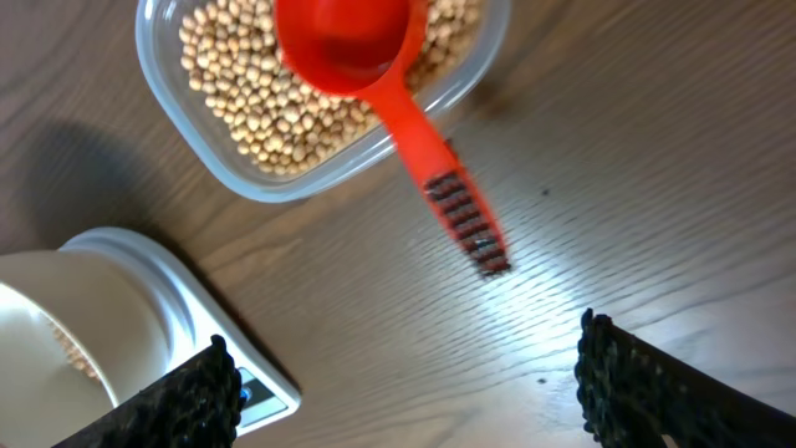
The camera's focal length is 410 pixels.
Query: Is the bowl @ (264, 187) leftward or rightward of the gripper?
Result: left
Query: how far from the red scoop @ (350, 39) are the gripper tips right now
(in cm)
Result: 14.6 cm
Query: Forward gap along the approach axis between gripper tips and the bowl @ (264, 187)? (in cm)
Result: 11.6 cm
